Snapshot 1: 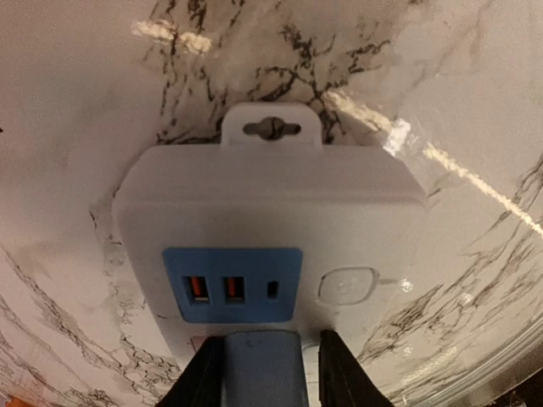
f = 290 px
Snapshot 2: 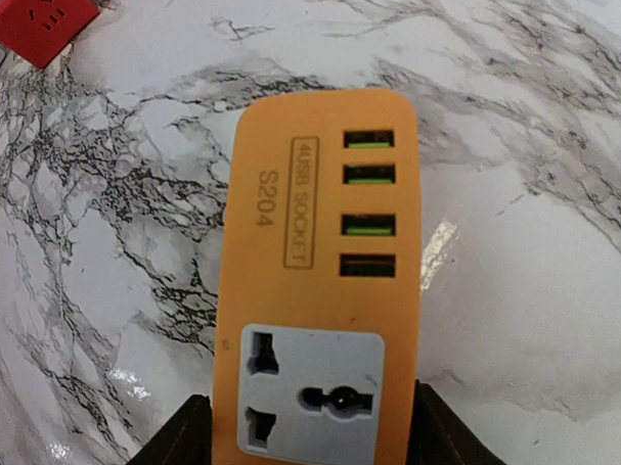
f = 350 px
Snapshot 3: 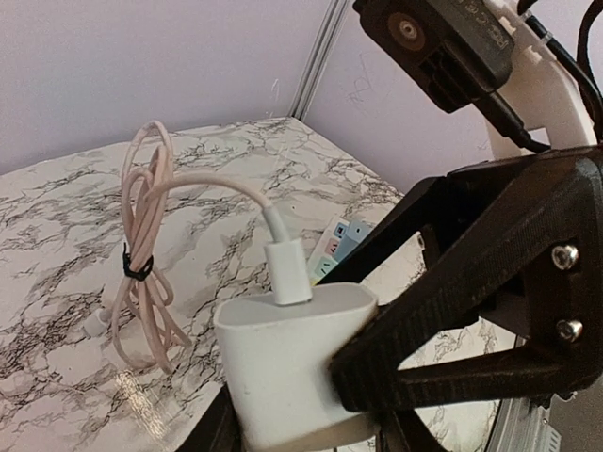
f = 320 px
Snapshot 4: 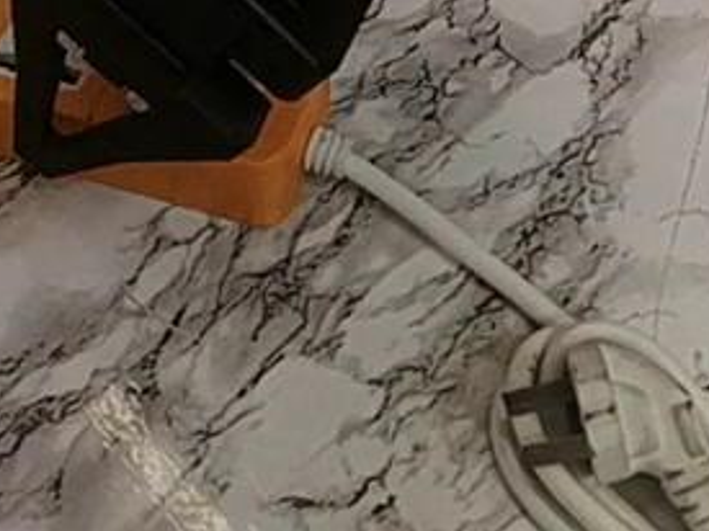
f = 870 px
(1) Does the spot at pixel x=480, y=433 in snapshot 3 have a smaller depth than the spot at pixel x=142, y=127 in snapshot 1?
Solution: nope
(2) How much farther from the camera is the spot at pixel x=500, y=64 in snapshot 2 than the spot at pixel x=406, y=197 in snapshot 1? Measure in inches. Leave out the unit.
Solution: 2.0
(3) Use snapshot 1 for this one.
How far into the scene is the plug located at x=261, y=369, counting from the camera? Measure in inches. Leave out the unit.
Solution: 3.0
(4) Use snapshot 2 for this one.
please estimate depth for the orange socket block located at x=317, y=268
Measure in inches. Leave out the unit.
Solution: 3.2
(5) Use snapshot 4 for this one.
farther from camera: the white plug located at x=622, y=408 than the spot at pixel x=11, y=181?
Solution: nope
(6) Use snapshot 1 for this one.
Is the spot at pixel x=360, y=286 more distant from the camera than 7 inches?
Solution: nope
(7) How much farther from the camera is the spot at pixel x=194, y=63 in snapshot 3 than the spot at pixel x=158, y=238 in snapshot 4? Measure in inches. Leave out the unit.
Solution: 10.2
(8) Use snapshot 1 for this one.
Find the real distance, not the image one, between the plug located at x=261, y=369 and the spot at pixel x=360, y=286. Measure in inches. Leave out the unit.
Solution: 1.5
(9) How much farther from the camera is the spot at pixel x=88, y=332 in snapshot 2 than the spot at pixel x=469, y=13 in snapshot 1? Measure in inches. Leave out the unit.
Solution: 2.7
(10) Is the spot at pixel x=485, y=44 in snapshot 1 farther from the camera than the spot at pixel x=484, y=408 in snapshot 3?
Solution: nope
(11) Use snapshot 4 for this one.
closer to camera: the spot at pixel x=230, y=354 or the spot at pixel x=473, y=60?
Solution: spot at pixel x=230, y=354
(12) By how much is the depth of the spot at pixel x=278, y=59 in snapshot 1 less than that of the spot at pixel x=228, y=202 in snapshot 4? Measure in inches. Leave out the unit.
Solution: 6.9
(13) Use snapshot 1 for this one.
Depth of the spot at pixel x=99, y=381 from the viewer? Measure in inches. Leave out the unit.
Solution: 8.0
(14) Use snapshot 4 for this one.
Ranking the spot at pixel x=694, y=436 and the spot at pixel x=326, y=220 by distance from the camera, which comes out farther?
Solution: spot at pixel x=326, y=220
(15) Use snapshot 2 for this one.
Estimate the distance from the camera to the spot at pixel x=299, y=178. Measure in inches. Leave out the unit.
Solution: 3.5
